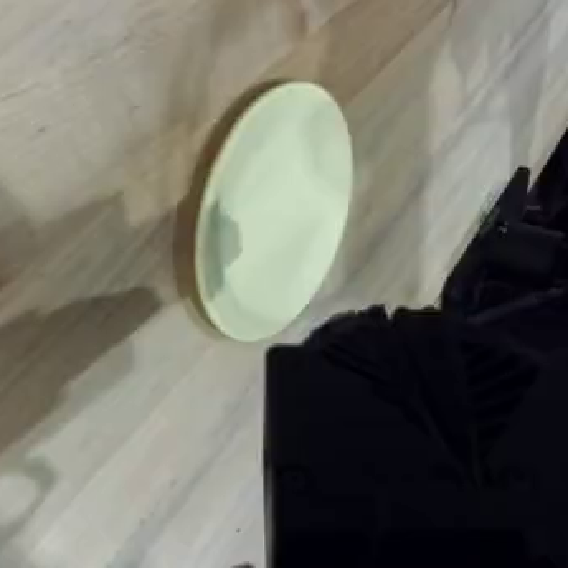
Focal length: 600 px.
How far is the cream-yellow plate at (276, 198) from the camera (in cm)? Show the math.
Real span ≈ 11.5 cm
Opposite edges: (241, 340), (306, 83)
Span in pixels = sqrt((306 - 241)^2 + (340 - 83)^2) = 265 px
Depth = focal length * real span / span in pixels = 600 * 11.5 / 265 = 26.0 cm
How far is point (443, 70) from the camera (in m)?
0.384
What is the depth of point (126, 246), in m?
0.205
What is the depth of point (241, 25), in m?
0.221
